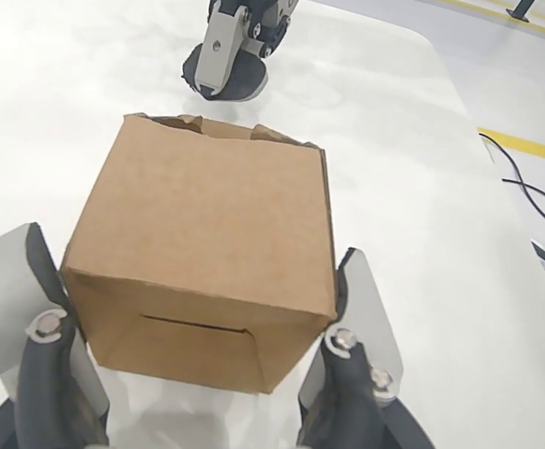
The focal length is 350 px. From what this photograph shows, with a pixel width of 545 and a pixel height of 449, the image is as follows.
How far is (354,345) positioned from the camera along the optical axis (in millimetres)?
91

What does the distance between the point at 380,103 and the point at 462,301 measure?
210 millimetres

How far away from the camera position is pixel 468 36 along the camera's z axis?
2392mm

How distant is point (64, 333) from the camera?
77 millimetres

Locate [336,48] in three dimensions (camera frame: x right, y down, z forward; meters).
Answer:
(0.070, -0.197, 0.422)

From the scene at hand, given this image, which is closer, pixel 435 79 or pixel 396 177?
pixel 396 177

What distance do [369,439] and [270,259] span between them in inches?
1.94

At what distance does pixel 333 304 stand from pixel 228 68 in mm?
188

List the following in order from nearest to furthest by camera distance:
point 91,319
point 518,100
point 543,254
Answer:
point 91,319, point 543,254, point 518,100

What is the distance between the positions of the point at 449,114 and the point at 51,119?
0.37 m

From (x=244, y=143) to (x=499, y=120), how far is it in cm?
200.1

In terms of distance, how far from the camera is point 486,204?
310 mm

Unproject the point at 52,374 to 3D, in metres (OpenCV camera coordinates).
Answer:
(-0.047, 0.032, 0.066)

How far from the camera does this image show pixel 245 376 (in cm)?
13.7

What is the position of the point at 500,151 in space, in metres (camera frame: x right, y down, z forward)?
(0.932, -0.299, 1.628)

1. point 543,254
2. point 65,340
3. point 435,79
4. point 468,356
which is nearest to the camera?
point 65,340

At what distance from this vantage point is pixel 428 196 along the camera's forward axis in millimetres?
294

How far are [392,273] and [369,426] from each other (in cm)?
16.9

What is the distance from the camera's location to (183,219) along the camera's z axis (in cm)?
10.5

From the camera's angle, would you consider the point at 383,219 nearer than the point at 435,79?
Yes

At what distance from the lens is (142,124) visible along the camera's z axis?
5.26 inches

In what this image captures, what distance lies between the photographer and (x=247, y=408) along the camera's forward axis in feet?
0.51

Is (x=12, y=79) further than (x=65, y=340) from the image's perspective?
Yes
